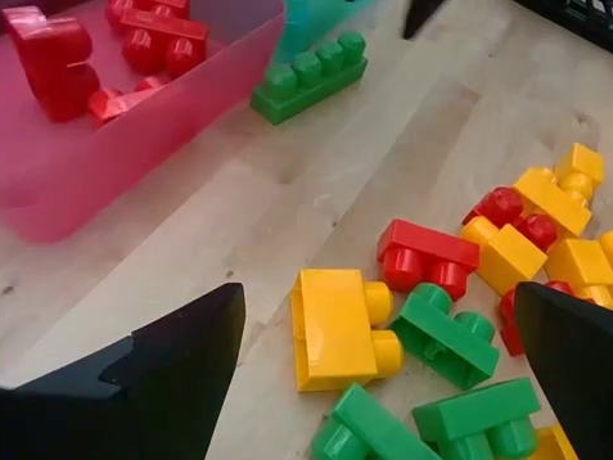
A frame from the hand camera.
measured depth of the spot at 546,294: 9 centimeters
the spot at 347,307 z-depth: 24 centimeters
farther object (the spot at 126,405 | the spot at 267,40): the spot at 267,40
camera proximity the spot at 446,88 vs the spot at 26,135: the spot at 26,135
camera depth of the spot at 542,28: 57 centimeters
